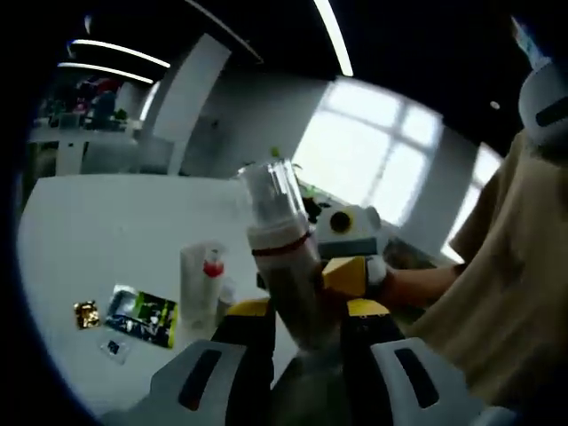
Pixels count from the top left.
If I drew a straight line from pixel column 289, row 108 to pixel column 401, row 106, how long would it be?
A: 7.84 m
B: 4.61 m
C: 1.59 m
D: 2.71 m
C
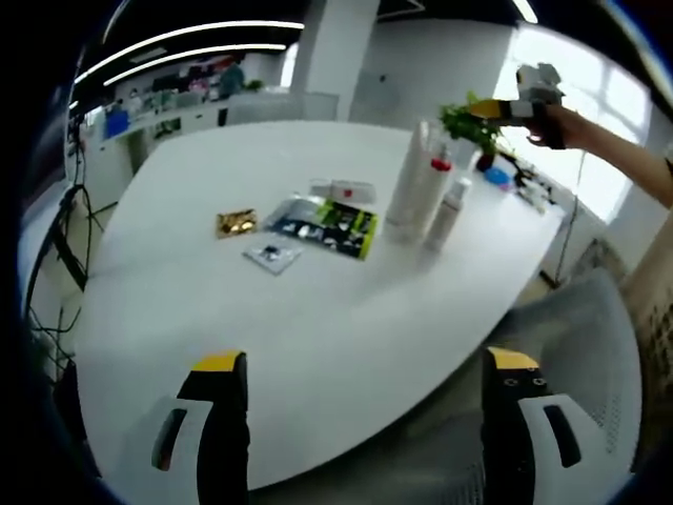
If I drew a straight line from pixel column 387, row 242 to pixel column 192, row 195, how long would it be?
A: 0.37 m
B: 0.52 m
A
